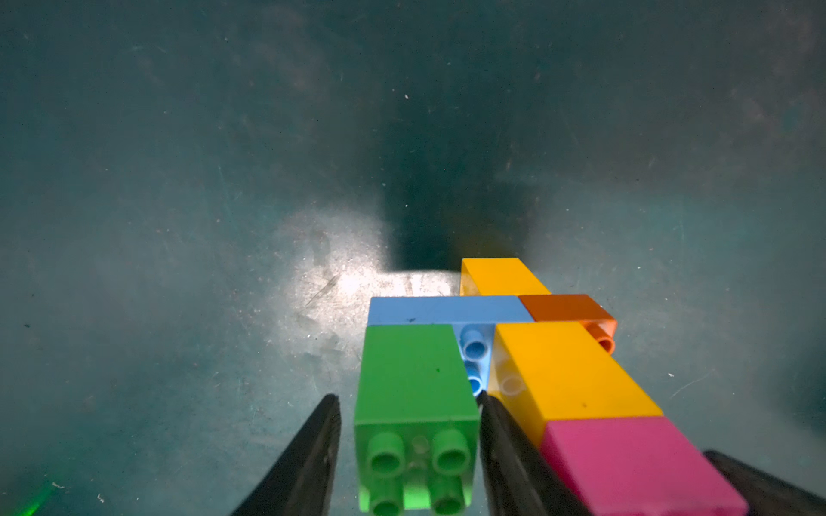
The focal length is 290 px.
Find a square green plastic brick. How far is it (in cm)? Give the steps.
Position in the image: (417, 413)
Endpoints: (355, 420), (479, 420)
Apparent size = 479 − 355 = 124 px
Real size ≈ 3.1 cm
Depth = focal length × real size ÷ apparent size = 290 × 3.1 ÷ 124 = 7.2 cm
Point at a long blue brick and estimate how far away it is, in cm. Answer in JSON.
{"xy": [474, 314], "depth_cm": 10.9}
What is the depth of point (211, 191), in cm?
14.1
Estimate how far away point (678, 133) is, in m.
0.138
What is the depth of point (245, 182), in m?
0.140
